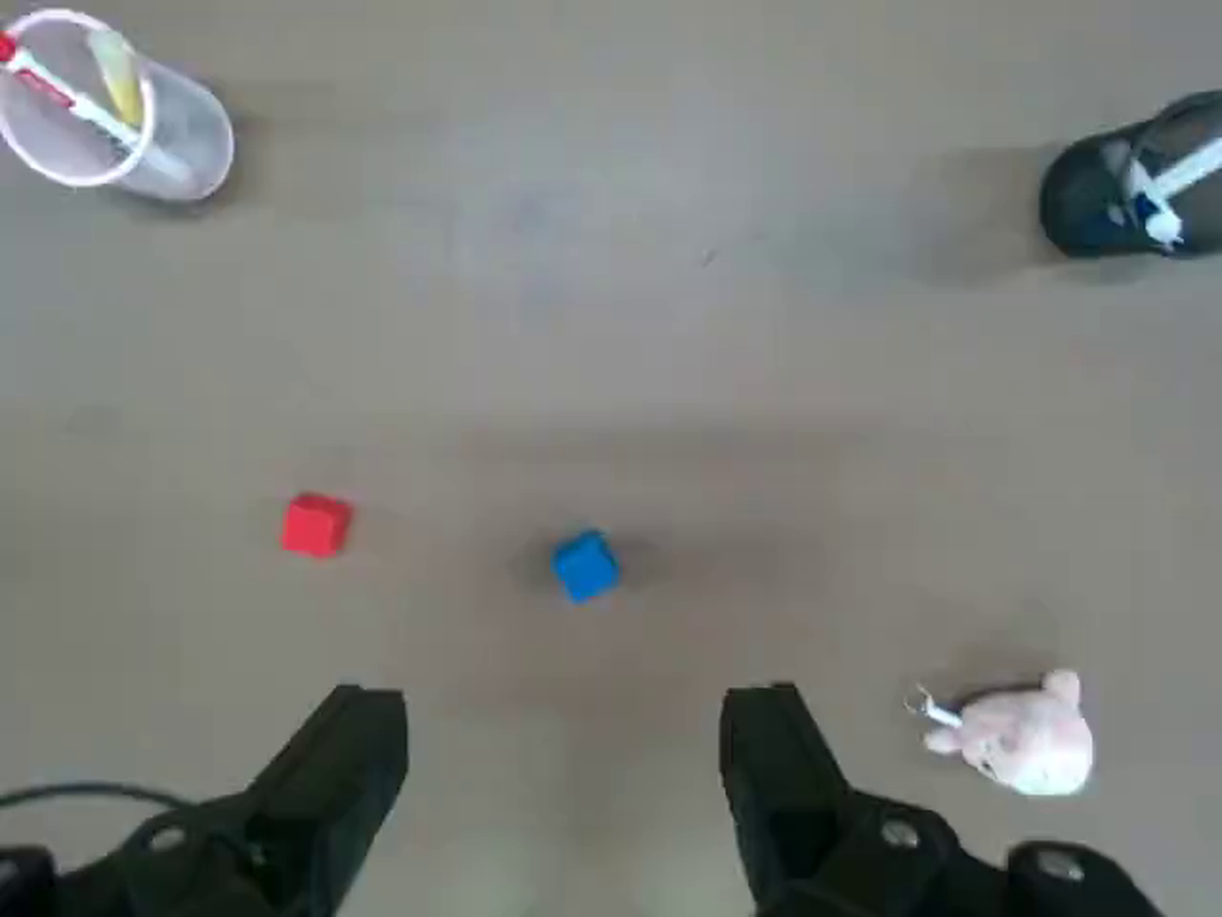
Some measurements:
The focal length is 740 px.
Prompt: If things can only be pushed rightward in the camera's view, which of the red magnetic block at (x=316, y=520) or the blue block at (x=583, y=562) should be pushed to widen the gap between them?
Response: the blue block

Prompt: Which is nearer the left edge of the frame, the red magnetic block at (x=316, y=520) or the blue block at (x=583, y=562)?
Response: the red magnetic block

